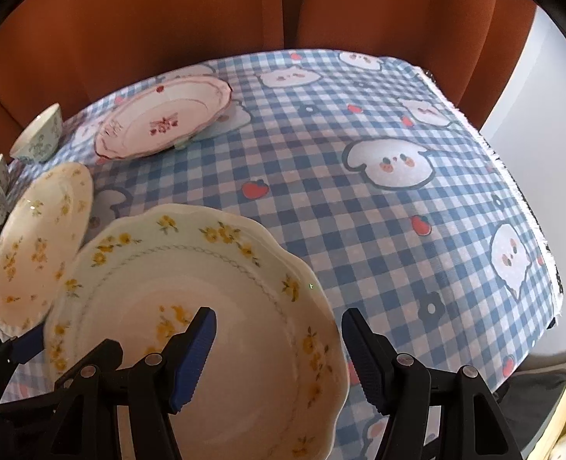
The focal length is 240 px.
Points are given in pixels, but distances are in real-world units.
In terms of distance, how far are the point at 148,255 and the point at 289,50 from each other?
0.435m

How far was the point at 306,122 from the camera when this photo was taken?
0.263 m

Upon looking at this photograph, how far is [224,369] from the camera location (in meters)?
0.129

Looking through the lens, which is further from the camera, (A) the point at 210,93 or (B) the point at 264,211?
(A) the point at 210,93

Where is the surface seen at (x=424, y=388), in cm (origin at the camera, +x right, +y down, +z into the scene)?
(4.3, 4.6, 5.0)

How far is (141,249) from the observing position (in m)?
0.154

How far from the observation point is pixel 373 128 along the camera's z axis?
266 millimetres

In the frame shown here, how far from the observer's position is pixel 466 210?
0.213 meters

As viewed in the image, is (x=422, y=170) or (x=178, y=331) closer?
(x=178, y=331)

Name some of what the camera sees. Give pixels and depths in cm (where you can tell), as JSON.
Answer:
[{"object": "blue checked tablecloth", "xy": [357, 202], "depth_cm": 20.6}, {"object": "orange curtain", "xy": [202, 24]}]

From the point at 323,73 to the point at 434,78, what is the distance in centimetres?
27.7

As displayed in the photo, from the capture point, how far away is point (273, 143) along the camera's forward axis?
24.1 cm

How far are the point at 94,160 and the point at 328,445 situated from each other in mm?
379

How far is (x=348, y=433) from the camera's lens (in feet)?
0.372

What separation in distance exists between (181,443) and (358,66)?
0.581 metres

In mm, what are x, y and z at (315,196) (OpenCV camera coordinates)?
(29, -29, 206)

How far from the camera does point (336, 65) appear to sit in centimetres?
36.7

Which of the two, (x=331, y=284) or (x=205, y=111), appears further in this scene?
(x=205, y=111)
